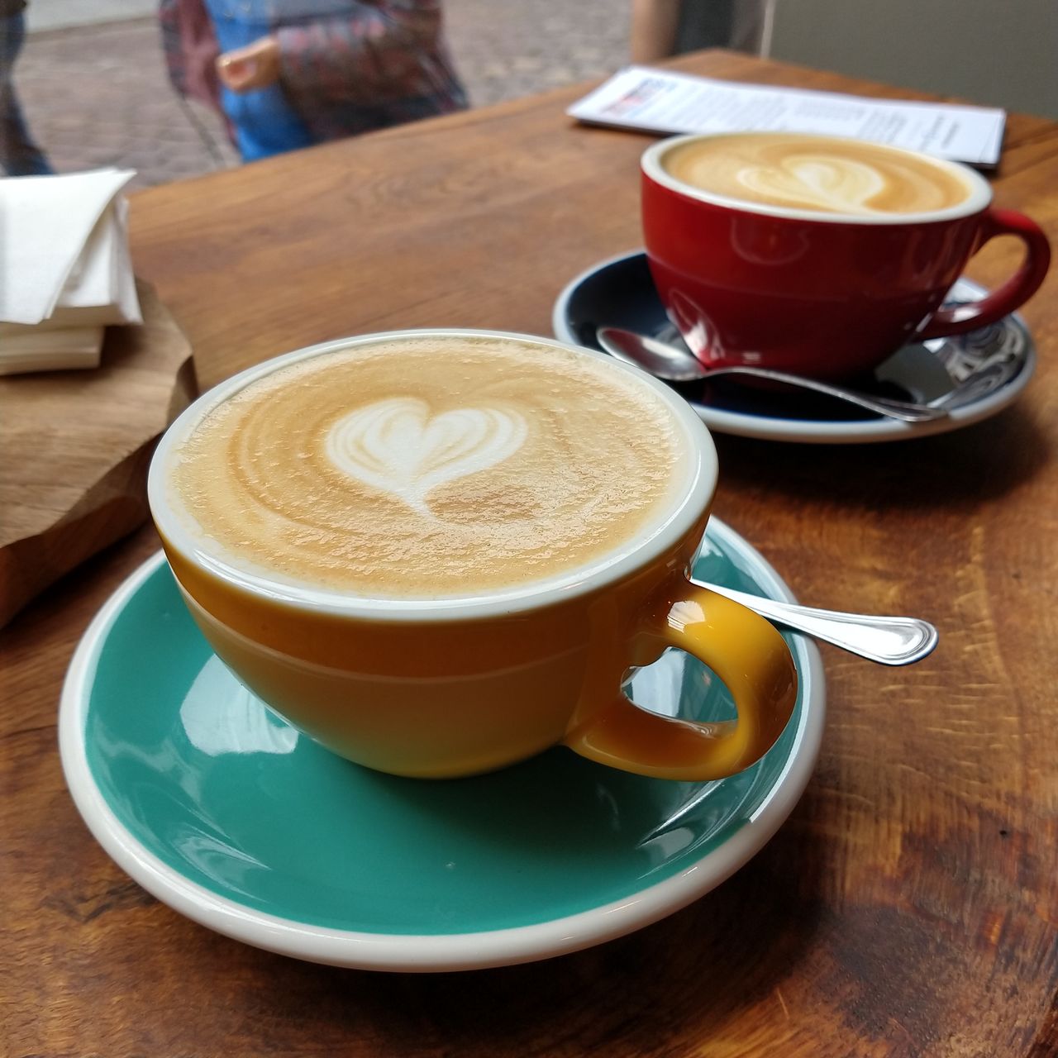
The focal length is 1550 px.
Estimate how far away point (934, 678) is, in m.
0.374
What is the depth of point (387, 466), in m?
0.339
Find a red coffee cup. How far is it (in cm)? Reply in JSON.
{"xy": [819, 273], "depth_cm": 44.0}
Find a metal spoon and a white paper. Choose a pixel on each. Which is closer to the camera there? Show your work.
Metal spoon: pixel (694, 371), depth ≈ 47.3 cm
White paper: pixel (788, 114), depth ≈ 70.5 cm
Depths: 47.3 < 70.5
Closer to the camera: metal spoon
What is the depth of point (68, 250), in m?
0.460
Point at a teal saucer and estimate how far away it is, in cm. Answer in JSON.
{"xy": [388, 831], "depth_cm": 32.9}
